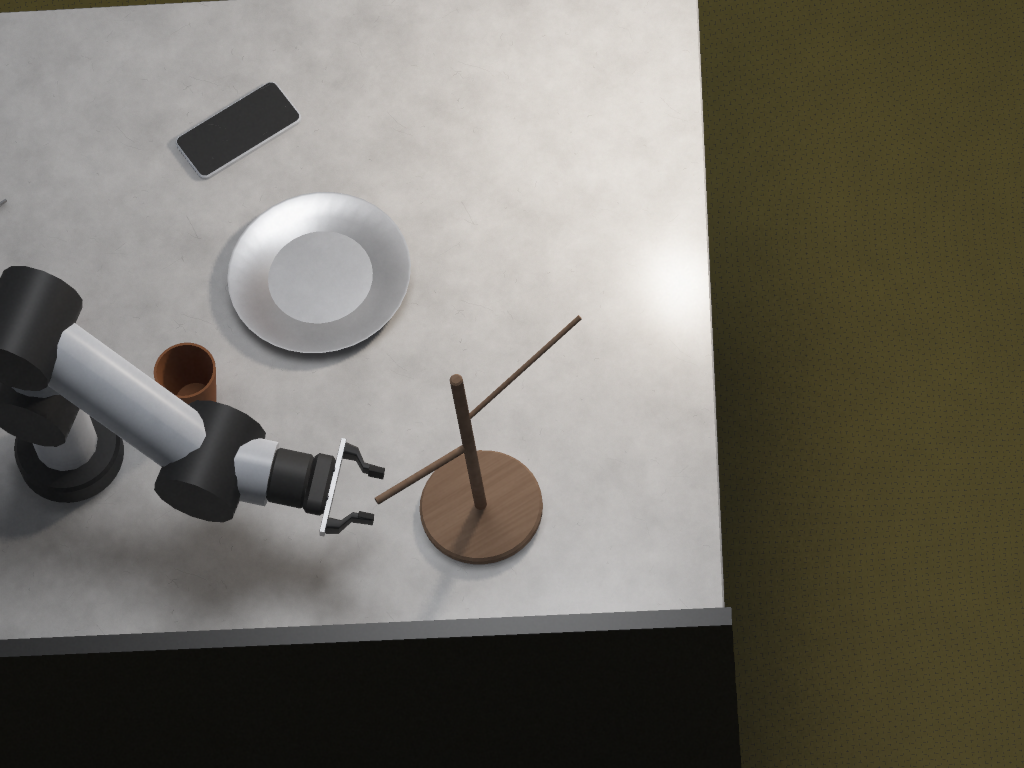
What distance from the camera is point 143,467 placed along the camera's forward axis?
4.367 m

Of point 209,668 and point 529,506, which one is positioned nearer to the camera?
point 209,668

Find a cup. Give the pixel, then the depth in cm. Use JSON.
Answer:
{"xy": [187, 372], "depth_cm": 439.0}

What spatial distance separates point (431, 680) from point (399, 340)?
0.556 meters

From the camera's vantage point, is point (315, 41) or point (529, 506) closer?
point (529, 506)

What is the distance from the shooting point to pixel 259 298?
4.448m

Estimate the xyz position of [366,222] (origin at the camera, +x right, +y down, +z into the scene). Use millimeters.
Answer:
(-173, -192, 4481)

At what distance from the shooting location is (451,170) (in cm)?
451.9

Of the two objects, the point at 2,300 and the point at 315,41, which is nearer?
the point at 2,300

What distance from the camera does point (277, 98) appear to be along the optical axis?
457.5 cm

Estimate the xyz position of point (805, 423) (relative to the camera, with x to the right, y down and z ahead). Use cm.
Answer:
(41.5, 5.6, 532.6)

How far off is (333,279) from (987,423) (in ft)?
4.053

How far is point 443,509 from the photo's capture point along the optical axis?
429.6cm

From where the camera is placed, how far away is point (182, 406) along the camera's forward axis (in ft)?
13.594

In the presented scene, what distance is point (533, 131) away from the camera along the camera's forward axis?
4535 millimetres

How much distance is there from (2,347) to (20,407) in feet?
0.468

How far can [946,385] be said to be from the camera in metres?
5.336

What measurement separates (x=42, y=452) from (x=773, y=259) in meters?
1.493
